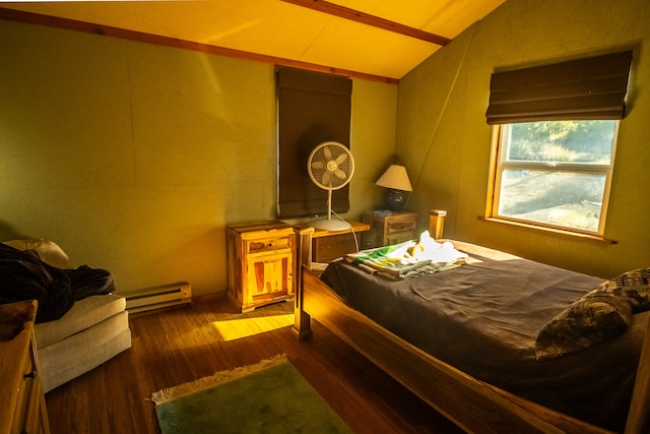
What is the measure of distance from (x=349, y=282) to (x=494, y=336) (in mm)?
896

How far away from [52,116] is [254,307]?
6.58ft

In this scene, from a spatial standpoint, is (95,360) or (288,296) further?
(288,296)

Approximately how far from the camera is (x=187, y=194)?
2.98m

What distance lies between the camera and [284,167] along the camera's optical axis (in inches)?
134

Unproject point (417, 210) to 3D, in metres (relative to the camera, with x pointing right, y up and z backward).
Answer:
(1.04, 0.07, -4.03)

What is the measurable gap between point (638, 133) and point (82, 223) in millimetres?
3897

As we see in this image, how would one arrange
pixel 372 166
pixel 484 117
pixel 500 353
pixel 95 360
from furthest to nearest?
pixel 372 166 → pixel 484 117 → pixel 95 360 → pixel 500 353

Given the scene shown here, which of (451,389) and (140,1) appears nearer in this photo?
(451,389)

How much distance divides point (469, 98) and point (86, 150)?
321 centimetres

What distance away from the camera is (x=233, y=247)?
3125mm

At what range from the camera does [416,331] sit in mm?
1721

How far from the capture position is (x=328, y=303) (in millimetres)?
2250

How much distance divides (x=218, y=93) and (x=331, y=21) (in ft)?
3.58

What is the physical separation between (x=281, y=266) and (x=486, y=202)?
6.45 feet

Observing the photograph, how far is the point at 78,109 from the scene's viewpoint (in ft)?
8.20

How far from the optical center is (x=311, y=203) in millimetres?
3607

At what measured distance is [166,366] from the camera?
2.24 m

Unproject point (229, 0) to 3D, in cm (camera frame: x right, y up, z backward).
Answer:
(-66, 149, -247)

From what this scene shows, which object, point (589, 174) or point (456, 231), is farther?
point (456, 231)

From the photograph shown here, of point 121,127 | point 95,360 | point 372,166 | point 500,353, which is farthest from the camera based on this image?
point 372,166

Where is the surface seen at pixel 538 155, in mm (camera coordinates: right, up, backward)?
(1782, 516, -2990)

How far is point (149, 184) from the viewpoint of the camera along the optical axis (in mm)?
2812
